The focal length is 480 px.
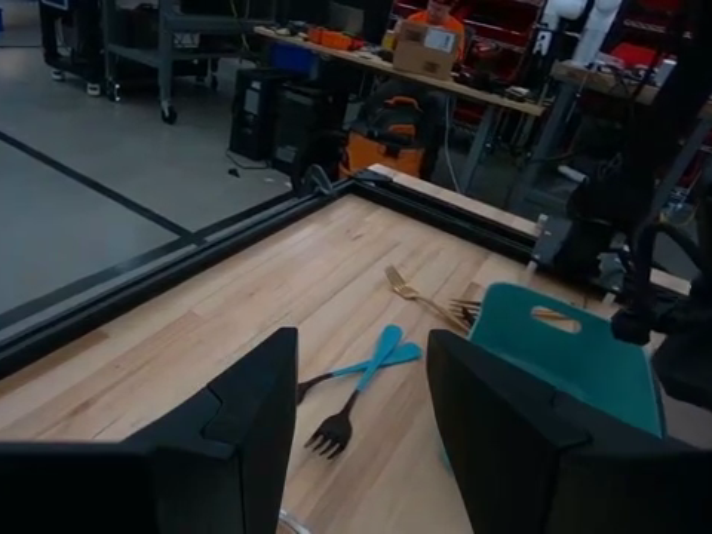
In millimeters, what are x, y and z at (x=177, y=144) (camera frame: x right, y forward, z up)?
(-1193, 3124, 814)

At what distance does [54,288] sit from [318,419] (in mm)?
1664

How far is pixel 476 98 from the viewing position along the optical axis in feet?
8.176

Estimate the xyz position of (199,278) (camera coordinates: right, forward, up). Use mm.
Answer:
(-173, 519, -12)

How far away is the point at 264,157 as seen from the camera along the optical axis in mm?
3227

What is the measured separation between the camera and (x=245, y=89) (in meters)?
3.142

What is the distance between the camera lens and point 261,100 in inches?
120.78

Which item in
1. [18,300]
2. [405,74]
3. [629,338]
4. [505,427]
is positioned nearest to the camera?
[505,427]

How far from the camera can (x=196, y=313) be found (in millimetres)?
467

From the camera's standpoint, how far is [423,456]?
1.266 ft

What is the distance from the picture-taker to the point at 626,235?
2.124 ft

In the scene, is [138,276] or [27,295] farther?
[27,295]

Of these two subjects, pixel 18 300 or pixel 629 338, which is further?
pixel 18 300

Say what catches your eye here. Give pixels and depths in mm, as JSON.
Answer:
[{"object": "teal tray", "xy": [559, 349], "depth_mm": 490}]

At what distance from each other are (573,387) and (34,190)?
2528 mm

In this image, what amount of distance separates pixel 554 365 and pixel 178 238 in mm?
1958

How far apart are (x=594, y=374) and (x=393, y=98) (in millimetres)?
2545

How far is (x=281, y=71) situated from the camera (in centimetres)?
318.1
